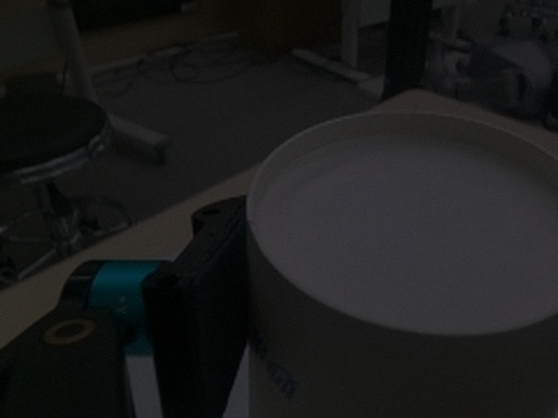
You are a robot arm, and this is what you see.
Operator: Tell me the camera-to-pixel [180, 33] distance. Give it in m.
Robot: about 2.69 m
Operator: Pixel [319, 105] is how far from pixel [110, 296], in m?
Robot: about 2.06 m
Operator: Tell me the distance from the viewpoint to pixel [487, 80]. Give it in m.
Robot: about 1.80 m
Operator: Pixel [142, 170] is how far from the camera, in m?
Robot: about 1.74 m
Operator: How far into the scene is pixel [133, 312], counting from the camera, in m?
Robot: about 0.08 m
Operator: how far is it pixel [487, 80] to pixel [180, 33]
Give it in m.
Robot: about 1.59 m
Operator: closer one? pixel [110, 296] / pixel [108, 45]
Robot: pixel [110, 296]
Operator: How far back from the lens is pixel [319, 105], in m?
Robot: about 2.09 m
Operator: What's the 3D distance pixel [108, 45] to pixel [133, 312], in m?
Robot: about 2.65 m
